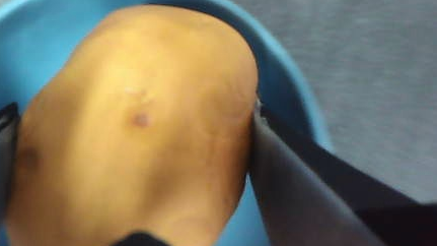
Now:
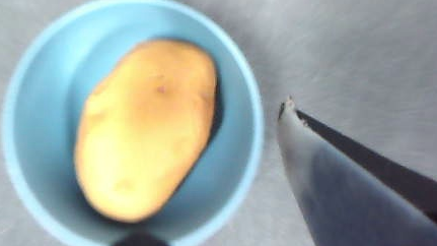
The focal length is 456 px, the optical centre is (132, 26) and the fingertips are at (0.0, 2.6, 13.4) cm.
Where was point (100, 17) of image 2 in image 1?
[68, 0]
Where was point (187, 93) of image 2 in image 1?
[193, 127]
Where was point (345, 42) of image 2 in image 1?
[421, 28]
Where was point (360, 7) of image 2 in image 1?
out of view
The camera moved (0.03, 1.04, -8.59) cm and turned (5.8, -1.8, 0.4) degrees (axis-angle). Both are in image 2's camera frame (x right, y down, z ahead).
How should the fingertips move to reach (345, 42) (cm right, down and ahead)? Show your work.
Match in image 1: (421, 28)
Lens distortion: small
With the camera's turn undone = (421, 28) rotated by (-5.8, 1.8, -0.4) degrees = (443, 73)
Shift in x = 443 - 345 = 98 px
Pixels from centre = 443 - 132 = 311 px
Depth = (focal length * move right - pixels from centre * move ahead) / shift = (456 * 0.03 - 311 * (-8.59)) / 98 = (13.68 - (-2671.49)) / 98 = 2685.17 / 98 = 27.4 cm
Right of the camera ~ 12.6 cm
Down from the camera ~ 0.9 cm
From the fingertips = (right, down, depth) - fingertips = (12.6, 0.9, 27.4) - (0.0, 2.6, 13.4) = (12.6, -1.7, 14.0) cm
Between the fingers? no
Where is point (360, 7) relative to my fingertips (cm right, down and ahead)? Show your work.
Match in image 1: out of view, so can't triangulate
Depth ~ 27.8 cm
Right of the camera = (x - centre x) * depth / focal length = (360 - 132) * 27.8 / 456 = 13.9 cm
Down from the camera = (y - centre y) * depth / focal length = (7 - 26) * 27.8 / 456 = -1.2 cm
From the fingertips = (right, down, depth) - fingertips = (13.9, -1.2, 27.8) - (0.0, 2.6, 13.4) = (13.9, -3.8, 14.4) cm
Between the fingers? no
